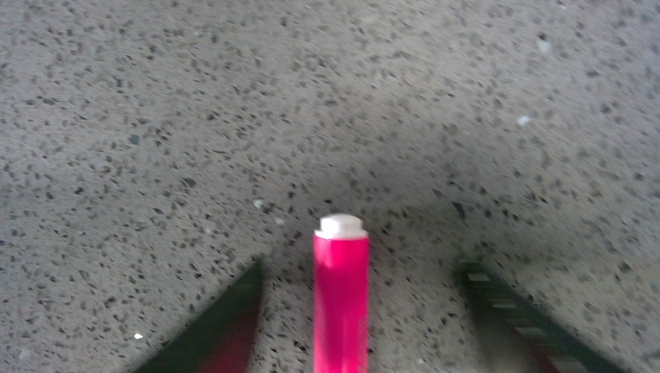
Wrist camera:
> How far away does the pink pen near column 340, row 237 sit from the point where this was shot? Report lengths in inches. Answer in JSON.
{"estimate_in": 4.0}
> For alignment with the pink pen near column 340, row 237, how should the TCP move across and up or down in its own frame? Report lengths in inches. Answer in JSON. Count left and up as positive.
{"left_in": 0.2, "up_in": 0.3}
